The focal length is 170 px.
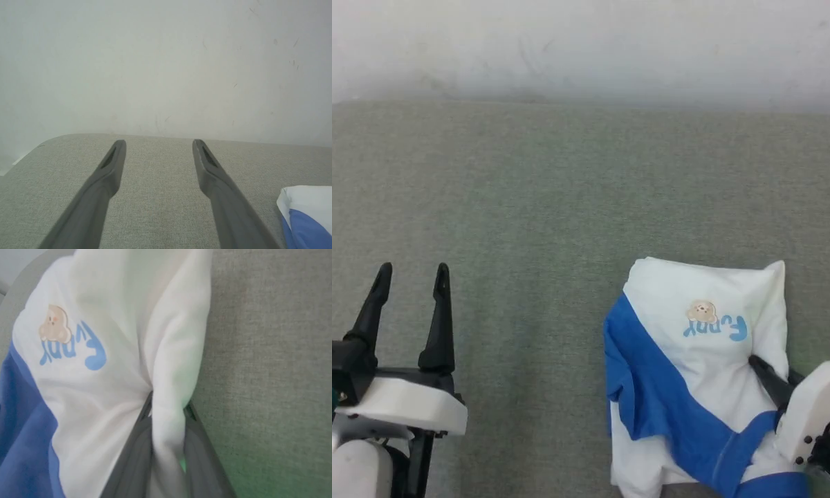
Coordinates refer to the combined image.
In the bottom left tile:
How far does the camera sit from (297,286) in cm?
10.1

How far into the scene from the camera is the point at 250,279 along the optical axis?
0.12 m

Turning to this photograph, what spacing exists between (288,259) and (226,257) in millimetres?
43

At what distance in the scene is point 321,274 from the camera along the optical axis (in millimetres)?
96

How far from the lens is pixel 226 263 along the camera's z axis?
0.13 m

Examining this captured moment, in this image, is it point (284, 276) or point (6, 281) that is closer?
point (284, 276)

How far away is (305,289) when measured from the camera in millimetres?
98

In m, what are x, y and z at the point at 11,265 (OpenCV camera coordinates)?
(-0.567, -0.395, 0.594)

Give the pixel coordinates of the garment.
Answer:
(104, 387)

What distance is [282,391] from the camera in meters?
0.09

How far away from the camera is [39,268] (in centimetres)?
33.9

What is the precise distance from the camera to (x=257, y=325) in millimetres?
105

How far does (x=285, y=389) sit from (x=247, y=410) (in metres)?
0.02

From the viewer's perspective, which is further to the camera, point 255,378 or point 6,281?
point 6,281

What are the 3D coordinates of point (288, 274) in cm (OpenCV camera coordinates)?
(7.9, -6.4, 10.6)

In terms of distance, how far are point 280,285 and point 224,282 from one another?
3.6 centimetres
